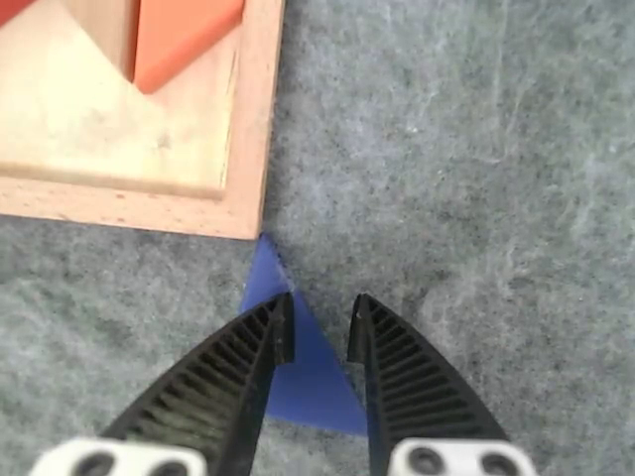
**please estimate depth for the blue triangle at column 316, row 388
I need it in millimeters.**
It's roughly 129 millimetres from the lens.

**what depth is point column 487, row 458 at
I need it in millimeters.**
73 millimetres or so.

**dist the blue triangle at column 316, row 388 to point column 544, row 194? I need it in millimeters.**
Roughly 90 millimetres in a straight line.

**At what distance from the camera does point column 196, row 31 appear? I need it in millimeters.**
123 millimetres, roughly.

